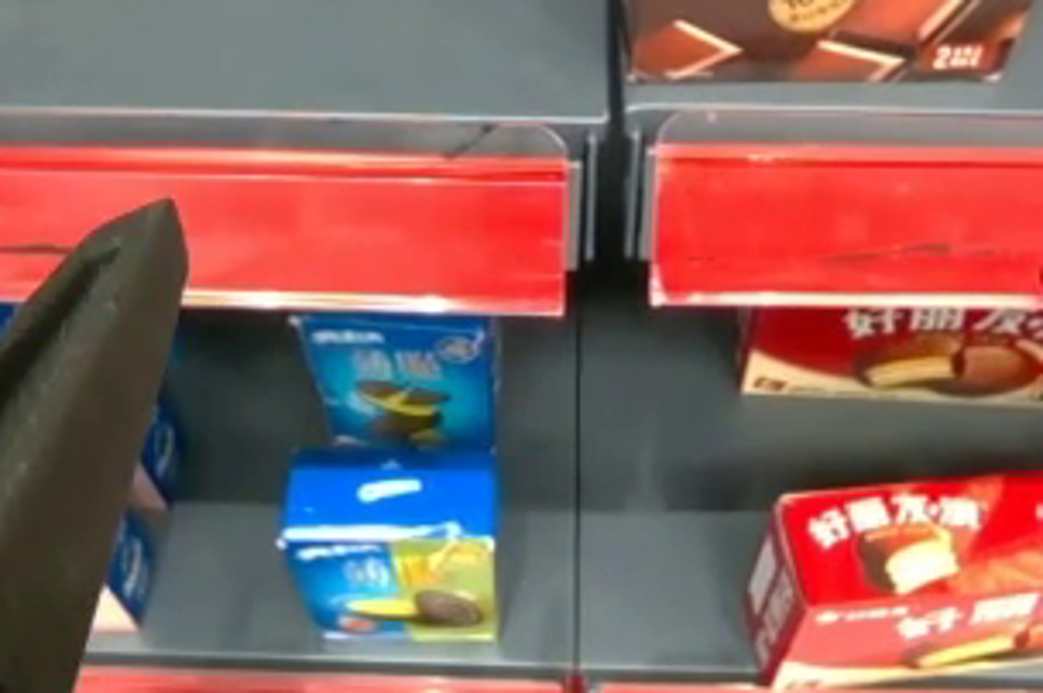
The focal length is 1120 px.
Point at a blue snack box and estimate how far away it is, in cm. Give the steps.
Position in the image: (385, 540)
Edge pixels: (283, 545), (492, 545)
Size in pixels = 492 − 283 = 209 px
Actual size ≈ 9.3 cm
Distance = focal length × actual size / size in pixels = 1120 × 9.3 / 209 = 49.8 cm
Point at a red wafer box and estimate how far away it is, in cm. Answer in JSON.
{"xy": [928, 574], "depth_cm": 49.3}
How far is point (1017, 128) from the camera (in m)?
0.26
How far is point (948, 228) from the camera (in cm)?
26.0
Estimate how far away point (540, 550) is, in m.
0.61
